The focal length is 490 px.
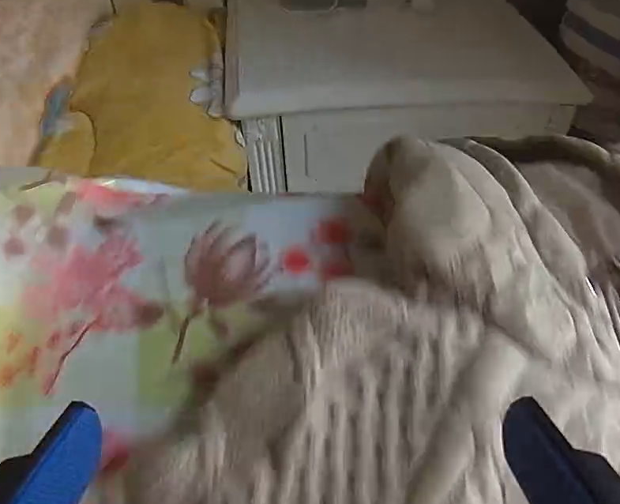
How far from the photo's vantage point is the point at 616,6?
1.878 feet

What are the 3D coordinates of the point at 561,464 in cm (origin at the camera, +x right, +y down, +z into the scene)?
(4.8, 4.0, 7.7)

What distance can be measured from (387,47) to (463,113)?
0.482 feet

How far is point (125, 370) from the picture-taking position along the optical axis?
22.0cm

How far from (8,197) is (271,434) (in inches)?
8.21

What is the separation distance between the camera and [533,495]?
3.30 inches

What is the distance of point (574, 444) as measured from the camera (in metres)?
0.18

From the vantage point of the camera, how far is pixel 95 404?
0.21m

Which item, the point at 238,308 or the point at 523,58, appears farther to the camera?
the point at 523,58

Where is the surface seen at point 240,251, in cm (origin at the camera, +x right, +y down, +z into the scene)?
(-3.7, 0.0, 26.0)

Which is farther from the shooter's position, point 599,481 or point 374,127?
point 374,127

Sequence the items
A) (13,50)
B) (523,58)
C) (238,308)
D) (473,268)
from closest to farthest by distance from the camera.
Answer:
(473,268)
(238,308)
(13,50)
(523,58)

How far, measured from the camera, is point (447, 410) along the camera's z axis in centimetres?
18.1

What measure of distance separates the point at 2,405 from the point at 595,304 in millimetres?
306

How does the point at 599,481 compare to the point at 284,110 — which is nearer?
the point at 599,481

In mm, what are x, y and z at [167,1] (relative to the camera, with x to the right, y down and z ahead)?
(-259, -462, 781)

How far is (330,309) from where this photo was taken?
0.677 feet

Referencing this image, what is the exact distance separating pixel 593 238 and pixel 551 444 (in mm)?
190

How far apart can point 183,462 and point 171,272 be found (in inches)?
4.27

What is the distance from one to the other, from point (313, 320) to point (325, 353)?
0.02 metres

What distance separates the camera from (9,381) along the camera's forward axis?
0.21 meters

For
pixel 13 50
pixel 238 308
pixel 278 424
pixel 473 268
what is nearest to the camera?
pixel 278 424

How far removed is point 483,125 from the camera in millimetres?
637
